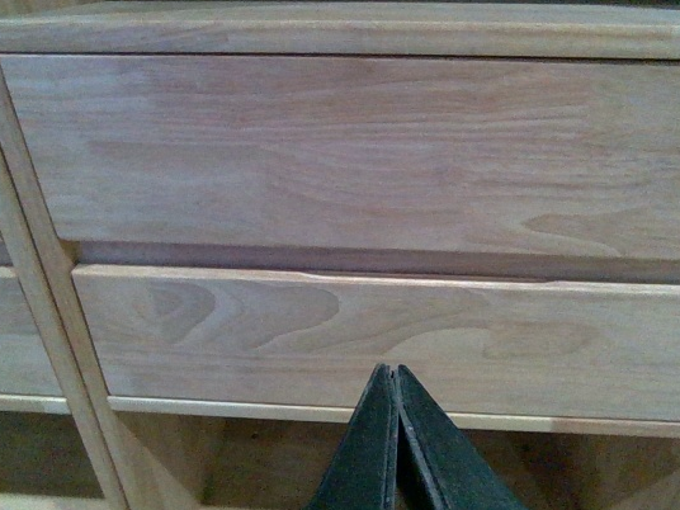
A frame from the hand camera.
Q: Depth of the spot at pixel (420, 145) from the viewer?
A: 13.3 inches.
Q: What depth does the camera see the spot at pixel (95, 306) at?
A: 16.9 inches.
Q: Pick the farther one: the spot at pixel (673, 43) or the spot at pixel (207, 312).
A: The spot at pixel (207, 312).
